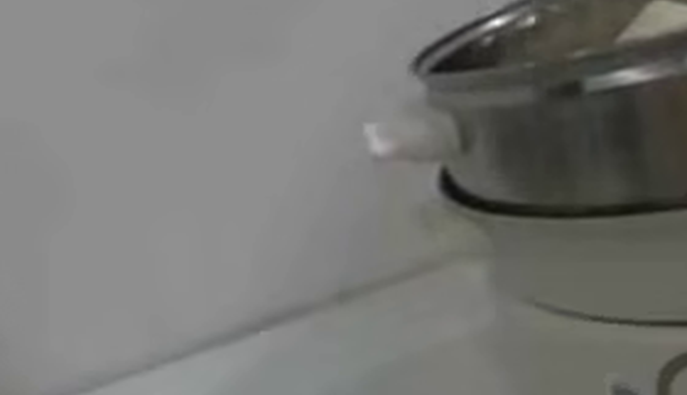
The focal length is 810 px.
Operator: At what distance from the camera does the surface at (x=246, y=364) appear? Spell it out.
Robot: sixty-eight centimetres
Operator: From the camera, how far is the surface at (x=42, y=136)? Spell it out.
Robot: sixty-nine centimetres
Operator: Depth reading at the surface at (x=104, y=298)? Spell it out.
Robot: seventy-three centimetres
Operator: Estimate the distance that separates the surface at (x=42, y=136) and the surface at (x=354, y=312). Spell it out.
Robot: thirty-two centimetres
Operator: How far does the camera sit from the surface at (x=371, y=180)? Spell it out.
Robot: seventy-five centimetres
